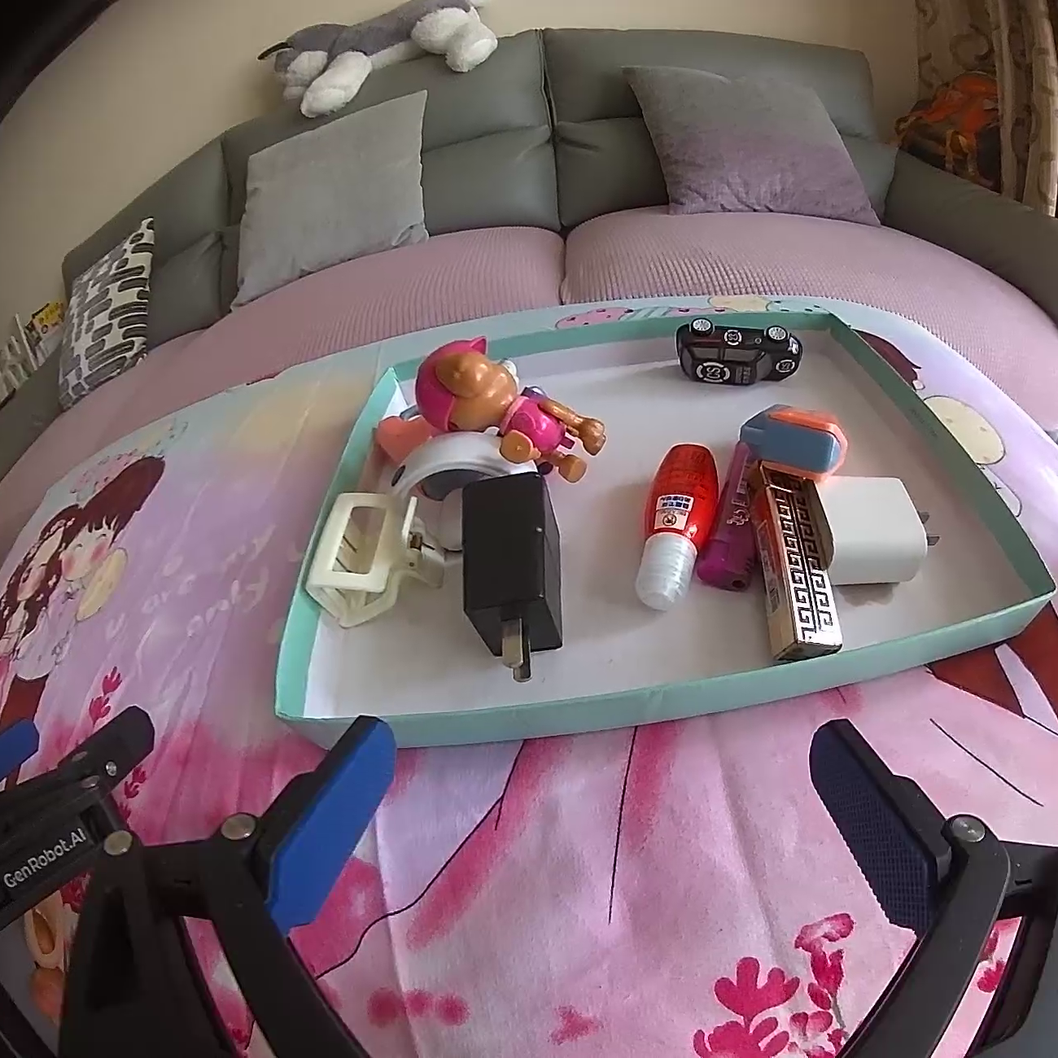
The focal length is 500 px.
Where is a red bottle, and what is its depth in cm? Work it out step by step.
Location: (679, 521)
Edge pixels: (644, 519), (708, 534)
Apparent span = √((708 - 644)² + (534 - 519)²) = 66 px
Physical span ≈ 2.5 cm
Depth = focal length · physical span / apparent span = 500 · 2.5 / 66 = 18.9 cm
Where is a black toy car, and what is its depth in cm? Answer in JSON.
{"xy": [741, 353], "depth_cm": 25.1}
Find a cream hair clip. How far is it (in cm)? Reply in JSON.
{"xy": [357, 561], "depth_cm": 18.5}
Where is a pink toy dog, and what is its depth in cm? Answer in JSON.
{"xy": [491, 402], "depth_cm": 17.7}
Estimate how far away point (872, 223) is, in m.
0.649
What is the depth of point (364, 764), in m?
0.090
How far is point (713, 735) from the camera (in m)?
0.153
